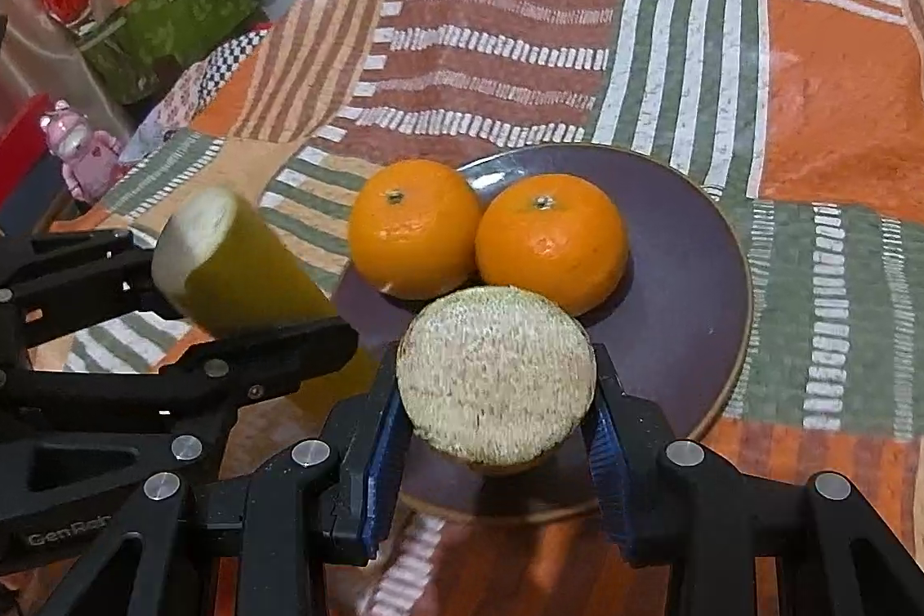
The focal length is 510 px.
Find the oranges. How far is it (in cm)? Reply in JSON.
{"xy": [416, 226], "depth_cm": 21.2}
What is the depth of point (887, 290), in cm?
17.1
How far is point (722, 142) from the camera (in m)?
0.265
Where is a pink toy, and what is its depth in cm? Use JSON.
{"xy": [82, 149], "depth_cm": 68.8}
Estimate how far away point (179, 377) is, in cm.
9.8
